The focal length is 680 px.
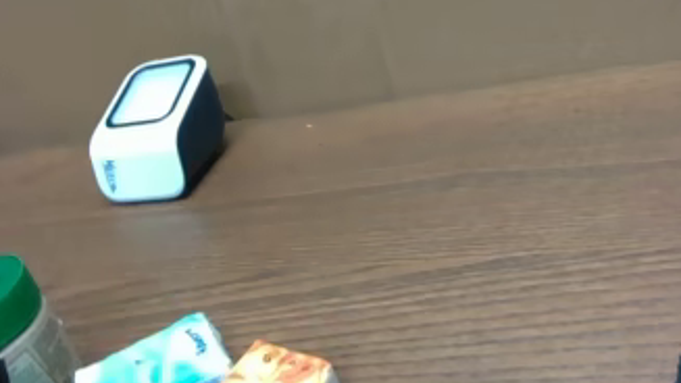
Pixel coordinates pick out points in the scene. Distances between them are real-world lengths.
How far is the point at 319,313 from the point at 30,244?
0.314 metres

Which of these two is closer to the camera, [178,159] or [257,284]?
[257,284]

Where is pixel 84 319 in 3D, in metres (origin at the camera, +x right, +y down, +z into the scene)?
(-0.174, 0.086, 0.471)

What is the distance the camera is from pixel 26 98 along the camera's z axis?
0.780 m

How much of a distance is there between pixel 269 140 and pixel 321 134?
0.054m

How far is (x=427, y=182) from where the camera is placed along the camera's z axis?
50.5 cm

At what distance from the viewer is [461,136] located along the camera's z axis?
0.554 meters

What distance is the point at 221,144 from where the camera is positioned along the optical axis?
2.186 feet

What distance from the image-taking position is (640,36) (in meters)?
0.568

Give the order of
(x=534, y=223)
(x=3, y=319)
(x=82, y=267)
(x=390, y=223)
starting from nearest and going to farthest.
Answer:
(x=3, y=319) → (x=534, y=223) → (x=390, y=223) → (x=82, y=267)

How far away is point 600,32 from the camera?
574 mm

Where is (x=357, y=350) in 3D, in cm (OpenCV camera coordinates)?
(0.9, 8.5, 37.4)

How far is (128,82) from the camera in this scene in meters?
0.634

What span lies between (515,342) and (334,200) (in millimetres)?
205

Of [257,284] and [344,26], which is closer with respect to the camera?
[257,284]

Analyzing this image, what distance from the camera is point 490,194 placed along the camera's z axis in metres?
0.469

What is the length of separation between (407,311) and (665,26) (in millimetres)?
358

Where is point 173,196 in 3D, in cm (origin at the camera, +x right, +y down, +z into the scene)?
(-14.3, 0.4, 58.5)

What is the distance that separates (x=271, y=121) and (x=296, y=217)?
0.203 metres

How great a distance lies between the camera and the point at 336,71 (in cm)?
65.7

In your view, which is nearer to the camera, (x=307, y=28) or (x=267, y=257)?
(x=267, y=257)

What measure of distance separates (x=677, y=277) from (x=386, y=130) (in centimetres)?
29.7

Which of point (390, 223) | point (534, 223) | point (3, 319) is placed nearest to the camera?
point (3, 319)
